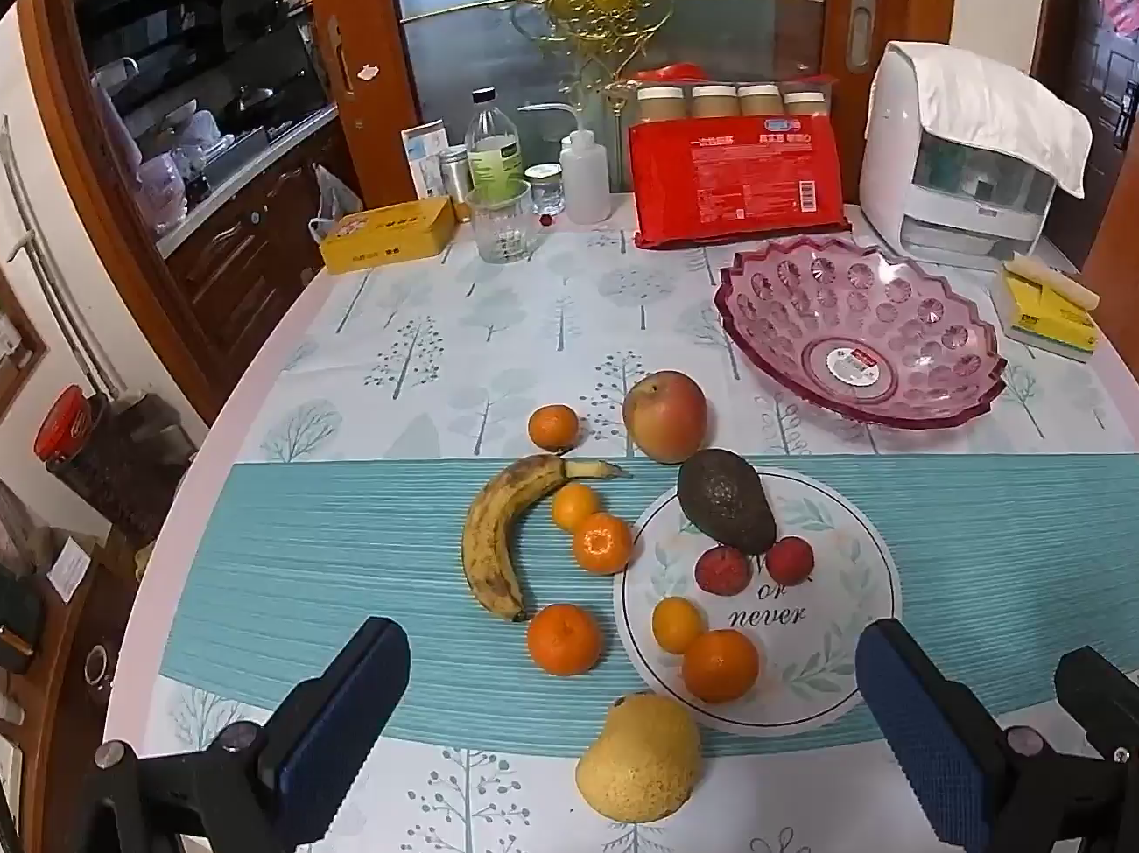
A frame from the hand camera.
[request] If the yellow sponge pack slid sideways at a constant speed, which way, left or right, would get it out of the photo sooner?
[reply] right
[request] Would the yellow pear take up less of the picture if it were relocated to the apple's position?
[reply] yes
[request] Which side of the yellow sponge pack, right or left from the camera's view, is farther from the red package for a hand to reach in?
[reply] right
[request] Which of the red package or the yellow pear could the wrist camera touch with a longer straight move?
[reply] the red package
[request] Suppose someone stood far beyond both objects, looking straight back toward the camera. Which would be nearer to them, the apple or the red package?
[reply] the red package
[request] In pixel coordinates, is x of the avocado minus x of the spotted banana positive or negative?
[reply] positive
